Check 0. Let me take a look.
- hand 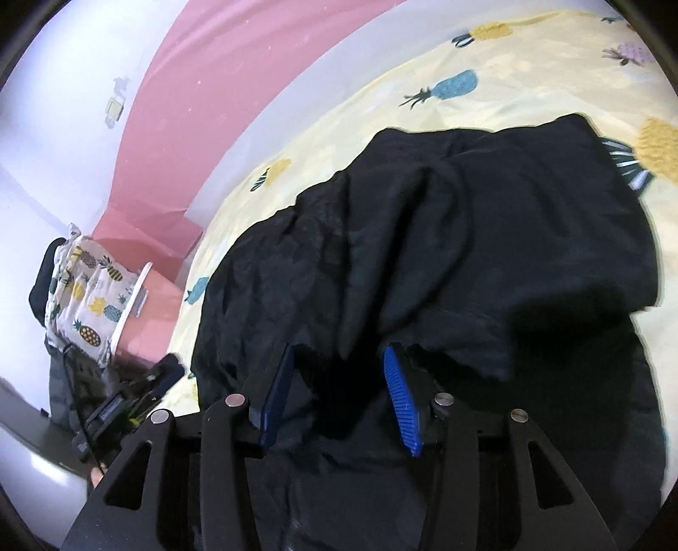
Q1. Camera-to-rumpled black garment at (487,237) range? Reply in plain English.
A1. Maybe 0.122 m.

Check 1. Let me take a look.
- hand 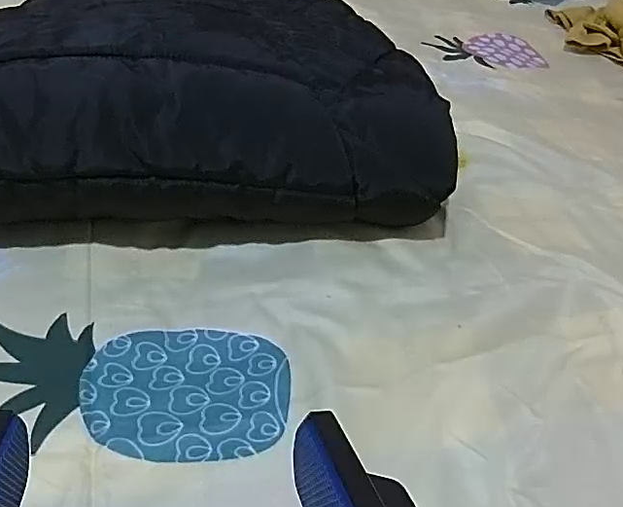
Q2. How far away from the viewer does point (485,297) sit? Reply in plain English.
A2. About 0.381 m from the camera.

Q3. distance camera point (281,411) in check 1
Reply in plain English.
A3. It's 0.286 m away.

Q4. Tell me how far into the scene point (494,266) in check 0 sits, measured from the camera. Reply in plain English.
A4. Point (494,266) in check 0 sits about 0.117 m away.

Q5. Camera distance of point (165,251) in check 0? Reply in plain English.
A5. Point (165,251) in check 0 sits about 1.274 m away.

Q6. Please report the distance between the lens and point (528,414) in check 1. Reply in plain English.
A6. Maybe 0.307 m.

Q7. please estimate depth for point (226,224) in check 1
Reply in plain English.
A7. Depth: 0.398 m.

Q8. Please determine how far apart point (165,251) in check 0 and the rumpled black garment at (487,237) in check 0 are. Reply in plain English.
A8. Straight line: 1.586 m.

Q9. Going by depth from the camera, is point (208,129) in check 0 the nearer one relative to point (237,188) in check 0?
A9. yes

